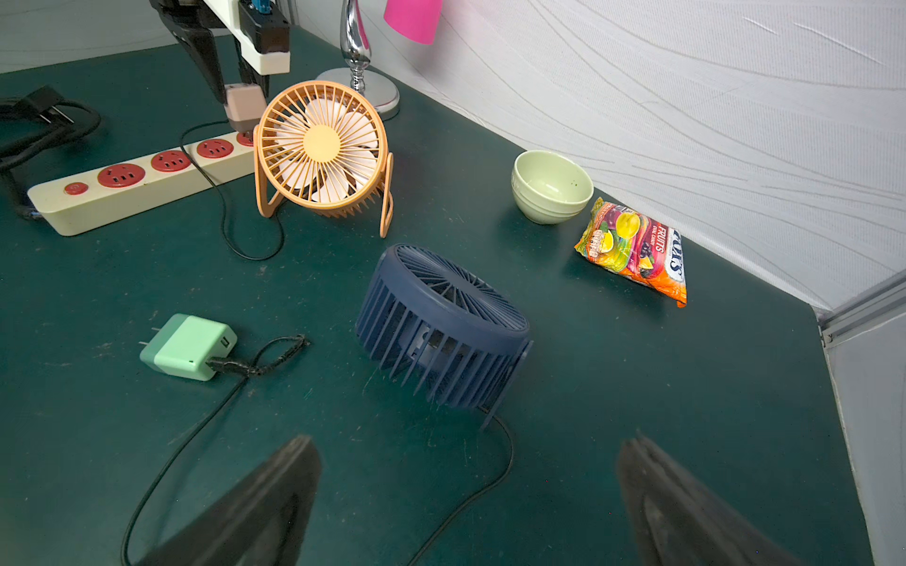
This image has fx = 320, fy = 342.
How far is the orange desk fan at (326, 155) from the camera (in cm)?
33.5
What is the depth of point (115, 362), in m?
0.26
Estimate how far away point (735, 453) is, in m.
0.33
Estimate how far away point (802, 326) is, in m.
0.47
